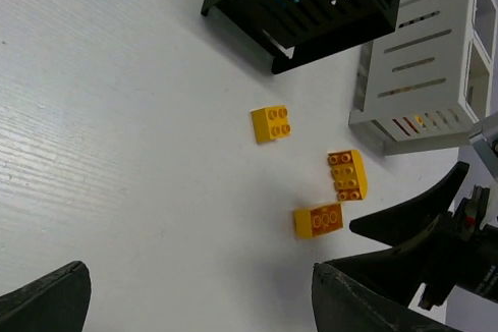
* **the yellow lego located at (272, 125) left or right of hand:** right
* **distance, fingertips to the orange lego located at (321, 220) (m):** 0.321
* **fingertip plane to the yellow lego located at (272, 125) (m):** 0.245
* **fingertips to the white container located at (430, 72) (m):** 0.441
